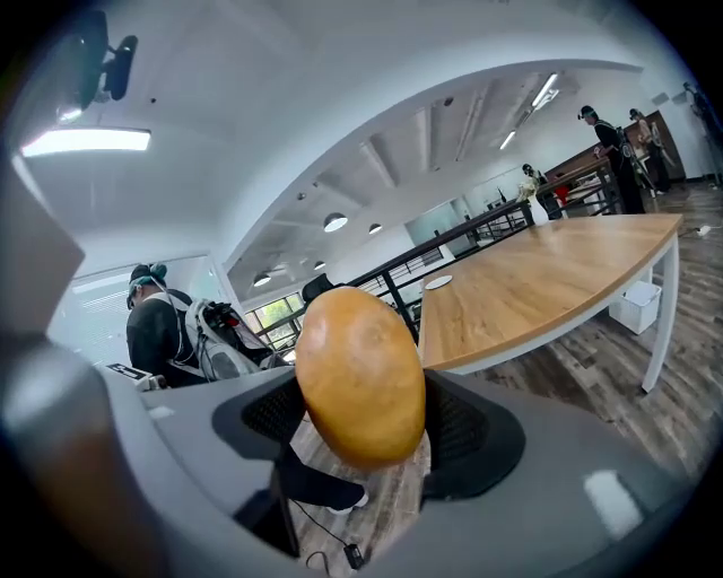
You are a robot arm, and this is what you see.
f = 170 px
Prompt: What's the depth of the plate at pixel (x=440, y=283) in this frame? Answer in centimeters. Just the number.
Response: 85

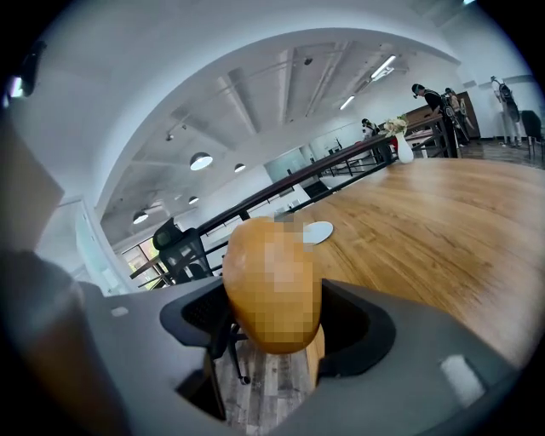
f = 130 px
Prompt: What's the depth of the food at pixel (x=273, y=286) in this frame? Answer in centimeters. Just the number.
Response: 6

